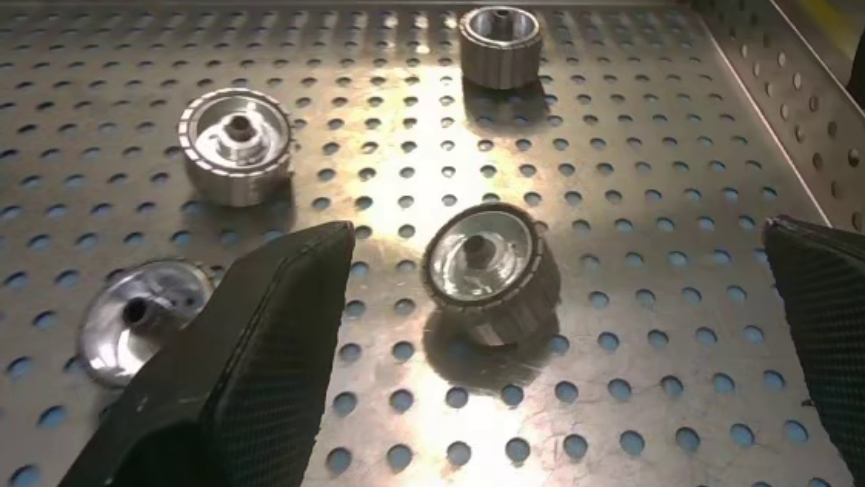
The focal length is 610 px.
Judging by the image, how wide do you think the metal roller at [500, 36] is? 3.5 centimetres.
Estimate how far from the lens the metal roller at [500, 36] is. 27.1 centimetres.
